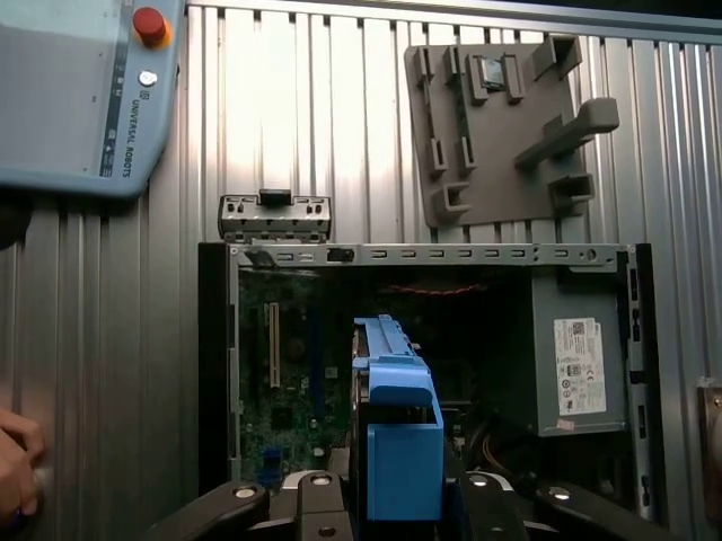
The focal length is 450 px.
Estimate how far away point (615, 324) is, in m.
0.37
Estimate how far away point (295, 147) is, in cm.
49.9
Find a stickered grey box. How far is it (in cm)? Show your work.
Location: (547, 326)
Edges: (575, 291), (582, 433)
Size in the image = sqrt((582 - 575)^2 + (433 - 291)^2) = 142 px
Actual size ≈ 11.6 cm
Distance from the camera = focal length * actual size / size in the image = 450 * 11.6 / 142 = 36.8 cm
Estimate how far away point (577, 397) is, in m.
0.36
